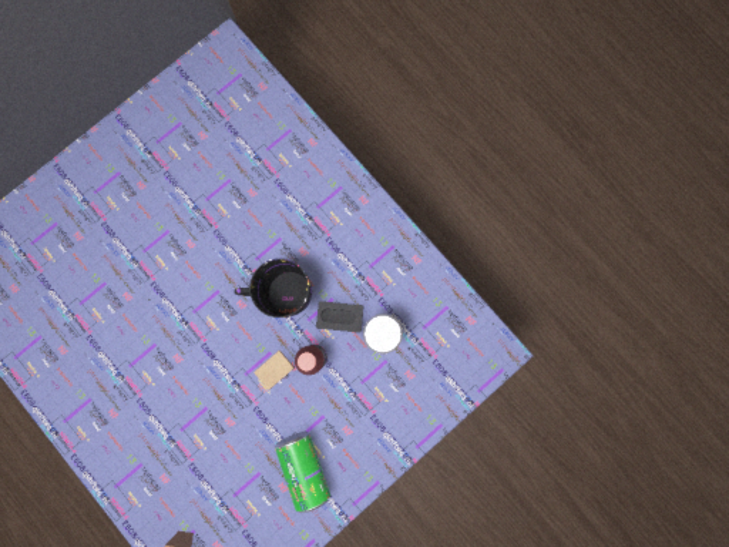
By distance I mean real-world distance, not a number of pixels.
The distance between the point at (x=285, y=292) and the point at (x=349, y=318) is 132 mm.
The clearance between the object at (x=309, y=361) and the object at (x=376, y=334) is 76 mm.
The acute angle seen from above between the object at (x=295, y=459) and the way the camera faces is 18 deg.
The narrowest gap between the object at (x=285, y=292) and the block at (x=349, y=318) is 15 mm.
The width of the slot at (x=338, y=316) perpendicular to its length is 26 mm.
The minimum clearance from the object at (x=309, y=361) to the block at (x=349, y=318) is 30 mm.
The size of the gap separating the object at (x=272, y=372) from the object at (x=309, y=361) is 14 mm.
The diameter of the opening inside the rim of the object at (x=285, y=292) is 96 mm.
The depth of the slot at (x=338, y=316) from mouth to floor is 19 mm.
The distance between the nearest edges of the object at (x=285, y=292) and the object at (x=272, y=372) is 66 mm.
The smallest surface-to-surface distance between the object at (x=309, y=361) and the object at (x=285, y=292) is 57 mm.
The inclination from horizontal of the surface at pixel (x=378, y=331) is 0 deg.
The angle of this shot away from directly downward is 6 deg.
